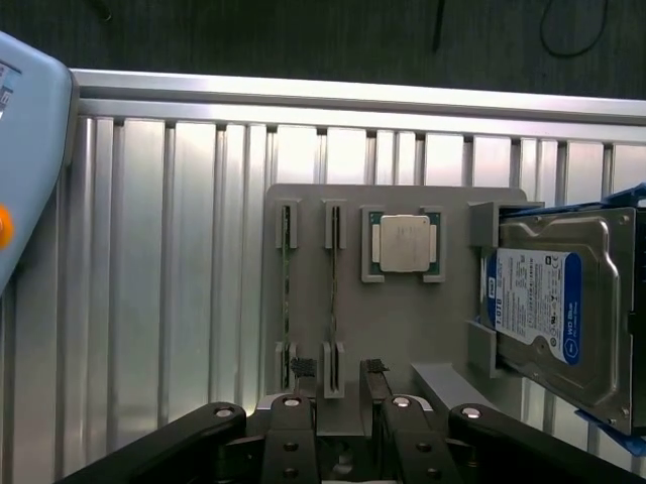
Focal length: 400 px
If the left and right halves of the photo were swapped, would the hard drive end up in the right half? No
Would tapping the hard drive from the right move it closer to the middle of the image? Yes
